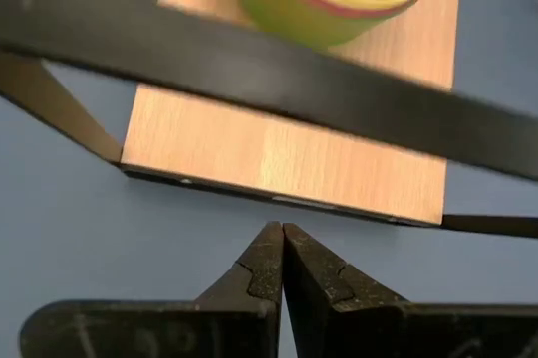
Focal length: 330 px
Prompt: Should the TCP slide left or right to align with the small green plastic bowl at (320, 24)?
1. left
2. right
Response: 2

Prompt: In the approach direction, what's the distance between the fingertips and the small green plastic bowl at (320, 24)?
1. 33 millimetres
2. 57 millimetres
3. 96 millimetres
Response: 3

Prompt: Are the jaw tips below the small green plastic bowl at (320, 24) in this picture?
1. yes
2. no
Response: 1

